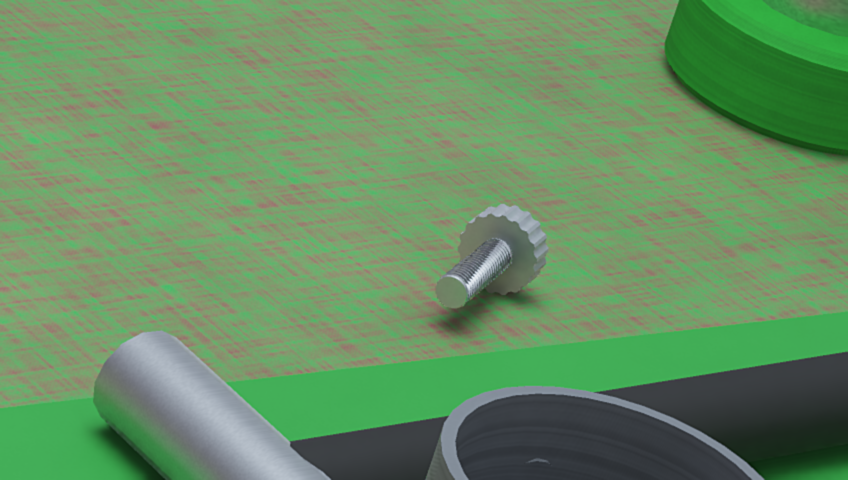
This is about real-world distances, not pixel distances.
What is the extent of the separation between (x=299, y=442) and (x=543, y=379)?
13.4cm

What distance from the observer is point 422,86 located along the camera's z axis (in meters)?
1.153

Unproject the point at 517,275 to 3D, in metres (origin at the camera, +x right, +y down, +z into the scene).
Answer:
(0.026, 0.010, 1.033)

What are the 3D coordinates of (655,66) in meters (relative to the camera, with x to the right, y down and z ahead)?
(0.077, -0.057, 1.222)

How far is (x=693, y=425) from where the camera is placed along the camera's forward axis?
95.6 cm

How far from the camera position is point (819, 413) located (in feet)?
3.237

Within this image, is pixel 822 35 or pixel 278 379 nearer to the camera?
pixel 278 379

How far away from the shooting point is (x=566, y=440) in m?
0.773

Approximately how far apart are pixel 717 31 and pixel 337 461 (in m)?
0.355

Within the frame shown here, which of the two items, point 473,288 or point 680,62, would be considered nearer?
point 473,288

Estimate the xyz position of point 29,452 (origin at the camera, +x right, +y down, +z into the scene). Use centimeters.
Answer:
(-9.5, 5.1, 89.1)

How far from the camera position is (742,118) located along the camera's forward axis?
46.95 inches

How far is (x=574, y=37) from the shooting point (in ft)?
4.016

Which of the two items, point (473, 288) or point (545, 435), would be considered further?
point (473, 288)

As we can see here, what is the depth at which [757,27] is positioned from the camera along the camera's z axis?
1.184m

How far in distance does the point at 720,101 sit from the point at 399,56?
10.8 centimetres

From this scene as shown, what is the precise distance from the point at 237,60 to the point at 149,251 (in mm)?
142

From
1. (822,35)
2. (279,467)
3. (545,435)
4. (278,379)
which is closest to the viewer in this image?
(545,435)

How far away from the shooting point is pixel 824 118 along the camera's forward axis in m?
1.187

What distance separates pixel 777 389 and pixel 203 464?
181 mm

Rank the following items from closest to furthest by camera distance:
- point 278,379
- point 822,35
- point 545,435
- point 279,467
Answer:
point 545,435 < point 279,467 < point 278,379 < point 822,35

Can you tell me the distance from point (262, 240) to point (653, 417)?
0.908 feet

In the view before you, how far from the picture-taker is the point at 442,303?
100.7cm
